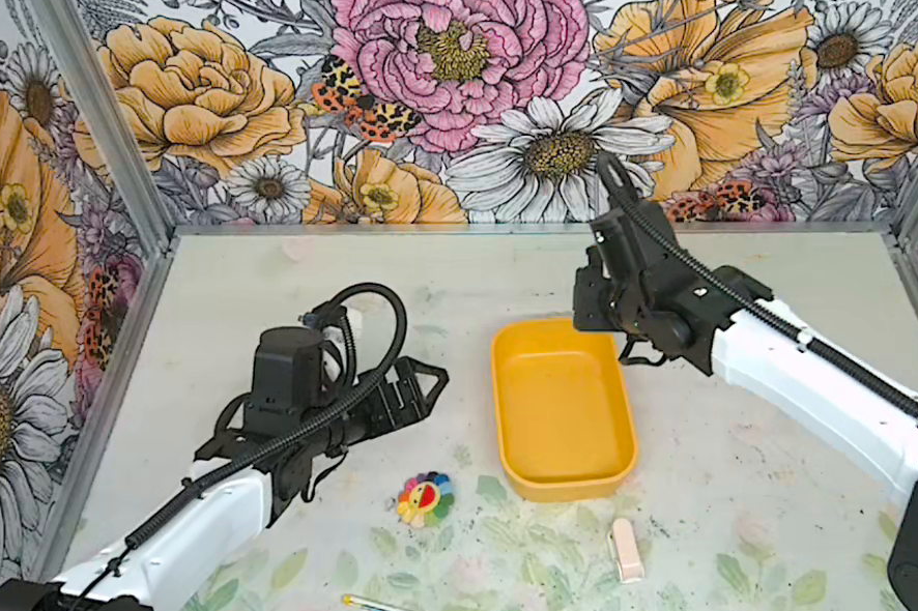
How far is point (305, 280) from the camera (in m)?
1.175
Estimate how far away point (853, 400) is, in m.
0.530
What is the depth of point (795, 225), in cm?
128.6
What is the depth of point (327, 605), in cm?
87.0
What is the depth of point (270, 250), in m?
1.229
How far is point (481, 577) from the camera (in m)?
0.891
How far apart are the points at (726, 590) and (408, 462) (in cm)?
40.1
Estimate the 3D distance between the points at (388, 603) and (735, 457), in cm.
45.8
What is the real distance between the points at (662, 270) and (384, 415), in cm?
30.6
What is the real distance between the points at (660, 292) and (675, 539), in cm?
38.2
